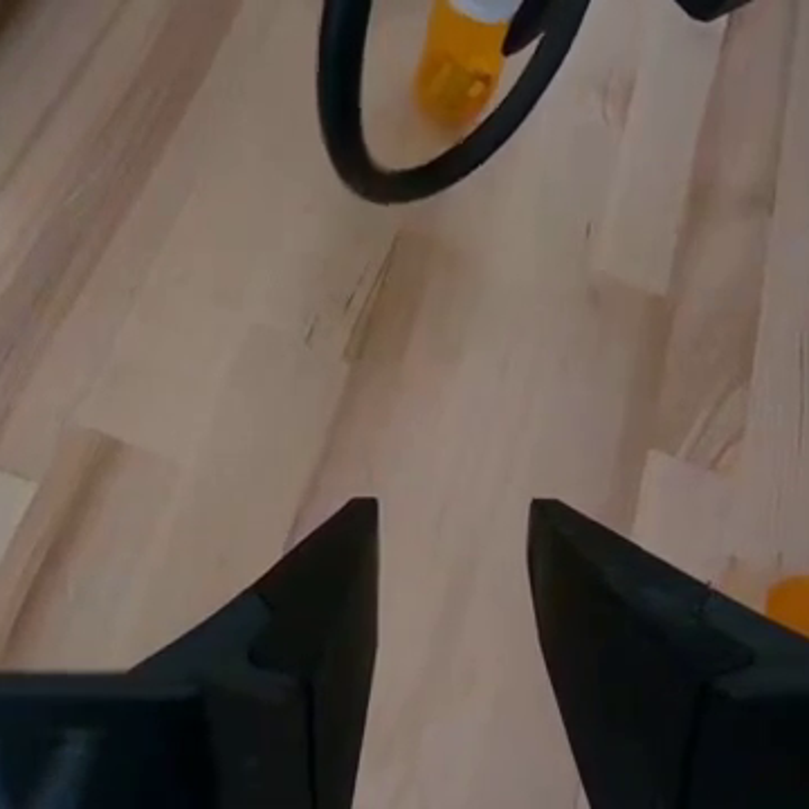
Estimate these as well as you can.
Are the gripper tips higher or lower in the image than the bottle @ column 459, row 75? Lower
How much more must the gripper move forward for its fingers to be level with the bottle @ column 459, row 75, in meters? 0.267
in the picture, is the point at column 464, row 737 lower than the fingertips Yes
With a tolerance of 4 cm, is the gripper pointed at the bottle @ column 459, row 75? No
